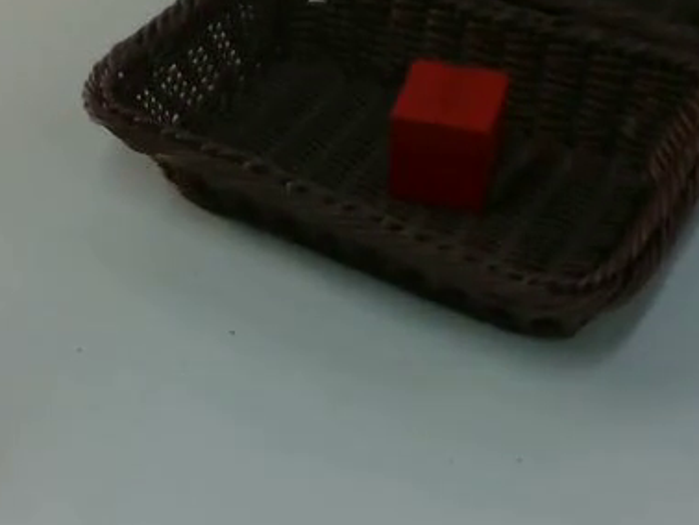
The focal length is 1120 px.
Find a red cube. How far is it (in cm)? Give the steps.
Location: (446, 134)
Endpoints: (433, 206), (456, 64)
Apparent size = √((456 - 433)² + (206 - 64)²) = 144 px
True size ≈ 7.0 cm
Depth = focal length × true size / apparent size = 1120 × 7.0 / 144 = 54.4 cm
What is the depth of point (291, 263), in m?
0.564
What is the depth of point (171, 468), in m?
0.483
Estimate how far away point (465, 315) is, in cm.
53.1
